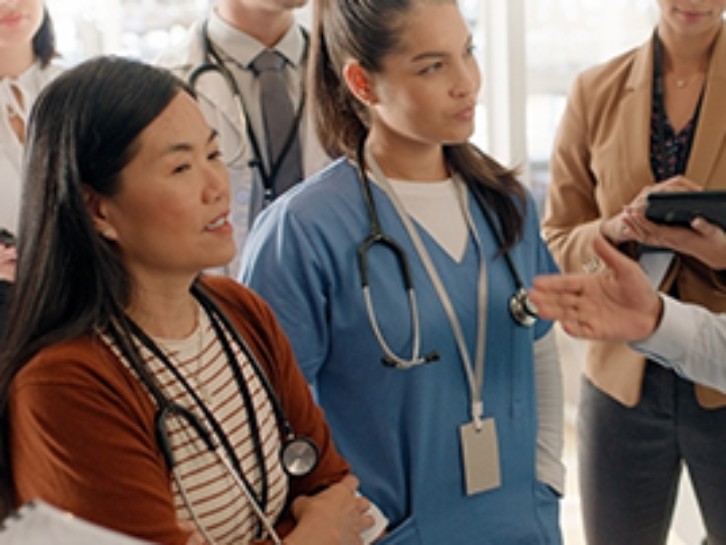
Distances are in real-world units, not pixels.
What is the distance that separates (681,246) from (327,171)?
2.63ft

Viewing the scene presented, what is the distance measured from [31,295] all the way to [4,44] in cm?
128

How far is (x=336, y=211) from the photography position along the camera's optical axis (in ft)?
6.62

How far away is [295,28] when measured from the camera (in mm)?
2823

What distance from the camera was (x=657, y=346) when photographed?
7.03 feet

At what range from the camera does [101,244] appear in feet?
5.34

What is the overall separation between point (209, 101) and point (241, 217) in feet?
0.90

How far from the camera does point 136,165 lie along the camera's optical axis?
5.41 ft

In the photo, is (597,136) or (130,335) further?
(597,136)

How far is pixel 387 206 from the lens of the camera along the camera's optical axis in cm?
205

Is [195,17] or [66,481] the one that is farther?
[195,17]

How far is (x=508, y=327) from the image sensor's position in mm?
2078

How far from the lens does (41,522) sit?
110 cm

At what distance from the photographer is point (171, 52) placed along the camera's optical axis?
2.84 meters

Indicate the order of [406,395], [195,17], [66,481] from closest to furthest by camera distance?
[66,481] → [406,395] → [195,17]

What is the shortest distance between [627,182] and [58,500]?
1583mm

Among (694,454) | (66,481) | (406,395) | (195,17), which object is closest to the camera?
(66,481)

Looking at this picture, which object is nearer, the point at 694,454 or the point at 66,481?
the point at 66,481

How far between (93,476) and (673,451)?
151 centimetres

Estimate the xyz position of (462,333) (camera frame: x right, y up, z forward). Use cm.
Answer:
(17, -10, 202)

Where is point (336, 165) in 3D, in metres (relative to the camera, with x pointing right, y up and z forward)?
(-0.05, 0.19, 2.10)

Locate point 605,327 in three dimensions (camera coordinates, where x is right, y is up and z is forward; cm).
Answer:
(44, -10, 211)

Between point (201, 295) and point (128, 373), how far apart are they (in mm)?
250
